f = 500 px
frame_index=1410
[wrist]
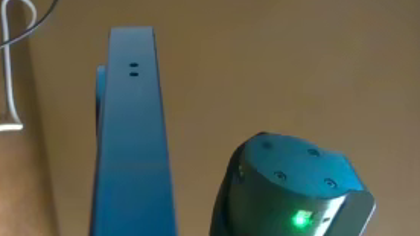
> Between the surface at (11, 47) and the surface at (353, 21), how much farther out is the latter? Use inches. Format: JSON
{"estimate_in": 5.3}
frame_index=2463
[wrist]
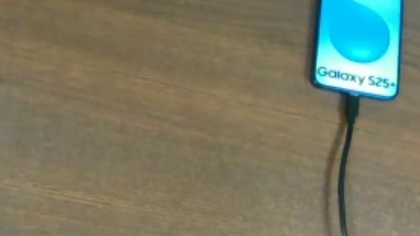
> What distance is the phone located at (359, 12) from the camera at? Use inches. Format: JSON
{"estimate_in": 18.3}
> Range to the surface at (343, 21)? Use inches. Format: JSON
{"estimate_in": 18.0}
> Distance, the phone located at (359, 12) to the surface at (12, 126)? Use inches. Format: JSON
{"estimate_in": 12.3}
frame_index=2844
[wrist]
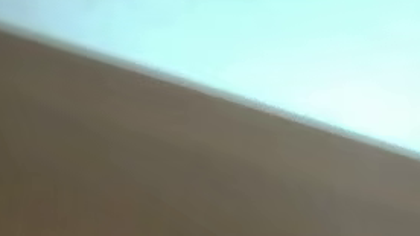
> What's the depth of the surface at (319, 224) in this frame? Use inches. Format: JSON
{"estimate_in": 18.1}
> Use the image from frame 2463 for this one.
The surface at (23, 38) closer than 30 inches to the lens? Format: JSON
{"estimate": true}
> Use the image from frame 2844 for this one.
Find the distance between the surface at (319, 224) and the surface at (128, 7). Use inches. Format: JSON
{"estimate_in": 12.8}
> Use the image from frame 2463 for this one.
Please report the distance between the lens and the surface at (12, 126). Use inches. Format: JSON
{"estimate_in": 14.6}
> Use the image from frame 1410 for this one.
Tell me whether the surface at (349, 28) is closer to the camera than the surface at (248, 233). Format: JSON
{"estimate": false}
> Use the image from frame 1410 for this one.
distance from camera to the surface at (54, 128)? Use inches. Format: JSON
{"estimate_in": 36.0}
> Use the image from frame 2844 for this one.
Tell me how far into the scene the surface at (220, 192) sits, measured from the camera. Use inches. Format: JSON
{"estimate_in": 17.6}
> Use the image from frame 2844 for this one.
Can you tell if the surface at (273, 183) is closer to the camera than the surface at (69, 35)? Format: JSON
{"estimate": true}
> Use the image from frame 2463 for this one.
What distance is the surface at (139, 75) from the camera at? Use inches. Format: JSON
{"estimate_in": 16.0}
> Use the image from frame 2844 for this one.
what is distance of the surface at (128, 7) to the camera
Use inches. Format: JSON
{"estimate_in": 23.1}
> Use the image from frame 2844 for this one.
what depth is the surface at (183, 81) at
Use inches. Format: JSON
{"estimate_in": 24.7}
